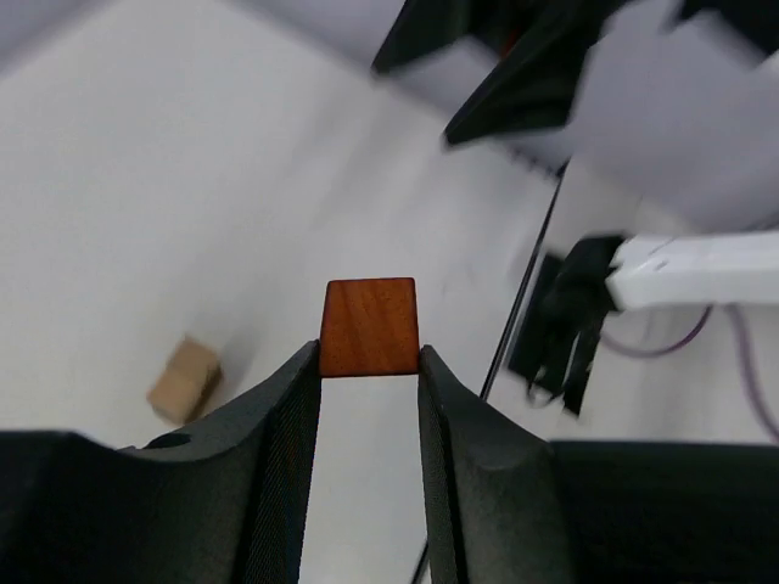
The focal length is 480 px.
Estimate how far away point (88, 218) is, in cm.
54.9
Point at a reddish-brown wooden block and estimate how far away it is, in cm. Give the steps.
Location: (369, 337)
Opposite edges: (321, 327), (416, 327)
Size in the image = 416 − 321 = 95 px
True size ≈ 2.9 cm
Depth = focal length × true size / size in the image = 480 × 2.9 / 95 = 14.7 cm
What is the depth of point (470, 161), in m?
0.744
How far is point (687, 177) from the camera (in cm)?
69.4
